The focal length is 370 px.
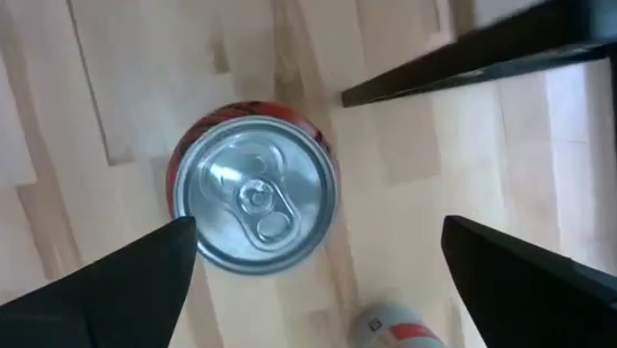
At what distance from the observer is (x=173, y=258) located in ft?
0.285

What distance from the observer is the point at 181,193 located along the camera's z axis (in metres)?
0.117

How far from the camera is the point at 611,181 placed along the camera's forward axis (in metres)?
0.287

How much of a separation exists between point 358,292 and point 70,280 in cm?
22.2

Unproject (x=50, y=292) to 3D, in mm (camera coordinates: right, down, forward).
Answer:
(-45, 20, 61)

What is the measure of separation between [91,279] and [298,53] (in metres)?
0.201

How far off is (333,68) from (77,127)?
166 millimetres

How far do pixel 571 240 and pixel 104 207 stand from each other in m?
0.338

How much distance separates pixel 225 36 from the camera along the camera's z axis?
229mm

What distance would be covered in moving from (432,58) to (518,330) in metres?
0.088

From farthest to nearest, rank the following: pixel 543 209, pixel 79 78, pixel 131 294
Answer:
pixel 543 209 > pixel 79 78 > pixel 131 294

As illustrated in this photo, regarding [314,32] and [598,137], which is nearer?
[314,32]

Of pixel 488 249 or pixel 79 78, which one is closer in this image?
pixel 488 249

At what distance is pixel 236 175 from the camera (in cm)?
12.0

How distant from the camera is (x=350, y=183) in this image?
25.3 centimetres

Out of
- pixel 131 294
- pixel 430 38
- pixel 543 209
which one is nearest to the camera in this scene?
pixel 131 294

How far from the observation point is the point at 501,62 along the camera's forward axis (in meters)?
0.097

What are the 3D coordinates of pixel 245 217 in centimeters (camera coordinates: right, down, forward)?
(-2.1, 1.4, 12.3)

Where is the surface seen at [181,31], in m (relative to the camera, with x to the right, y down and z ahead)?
(-0.079, -0.089, 0.224)

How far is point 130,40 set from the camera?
0.220 m

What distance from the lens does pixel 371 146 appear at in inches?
9.94

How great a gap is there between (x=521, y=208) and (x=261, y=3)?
0.235 metres

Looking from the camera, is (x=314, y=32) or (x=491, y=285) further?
(x=314, y=32)
